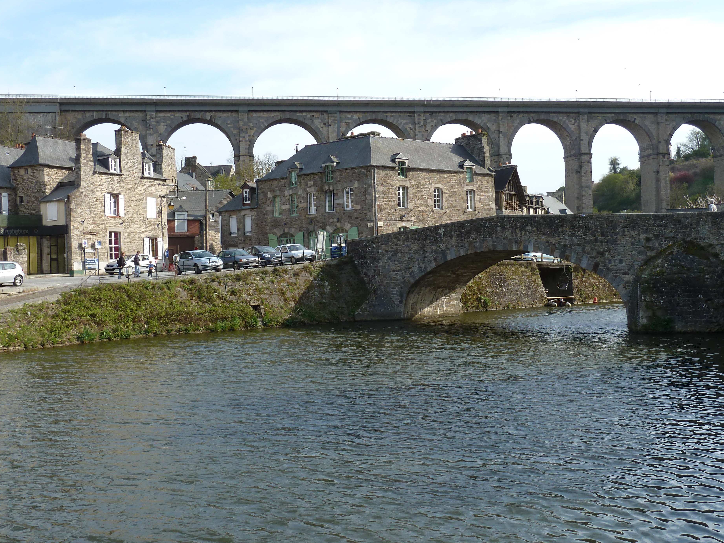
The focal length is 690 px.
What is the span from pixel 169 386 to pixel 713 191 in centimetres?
6725

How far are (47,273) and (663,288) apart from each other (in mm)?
31963

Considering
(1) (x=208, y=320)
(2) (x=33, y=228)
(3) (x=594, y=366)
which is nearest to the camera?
(3) (x=594, y=366)

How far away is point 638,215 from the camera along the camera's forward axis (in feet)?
73.5

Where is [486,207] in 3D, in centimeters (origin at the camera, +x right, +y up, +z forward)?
(752, 388, 4216)

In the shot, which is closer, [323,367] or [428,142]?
[323,367]

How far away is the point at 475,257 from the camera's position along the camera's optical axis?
90.6 ft

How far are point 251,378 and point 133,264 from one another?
19.9 m

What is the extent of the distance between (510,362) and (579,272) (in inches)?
885

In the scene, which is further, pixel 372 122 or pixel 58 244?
pixel 372 122

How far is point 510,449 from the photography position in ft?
34.0

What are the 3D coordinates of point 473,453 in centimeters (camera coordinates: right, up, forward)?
(163, -268, 1017)

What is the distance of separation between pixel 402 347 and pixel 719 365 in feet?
28.5

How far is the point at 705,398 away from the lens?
524 inches

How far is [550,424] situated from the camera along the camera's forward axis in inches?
460

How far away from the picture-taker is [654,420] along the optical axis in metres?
11.8

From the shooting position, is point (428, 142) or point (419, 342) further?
point (428, 142)

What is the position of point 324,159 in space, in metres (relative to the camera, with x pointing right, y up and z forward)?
(-2.16, 6.50, 40.45)

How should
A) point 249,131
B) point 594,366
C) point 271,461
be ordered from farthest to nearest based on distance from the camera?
point 249,131 > point 594,366 > point 271,461

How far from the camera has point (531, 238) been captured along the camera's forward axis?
24.4 metres

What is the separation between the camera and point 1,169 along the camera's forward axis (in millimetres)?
39356

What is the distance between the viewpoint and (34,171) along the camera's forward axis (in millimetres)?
38897

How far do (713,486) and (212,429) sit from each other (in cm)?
758
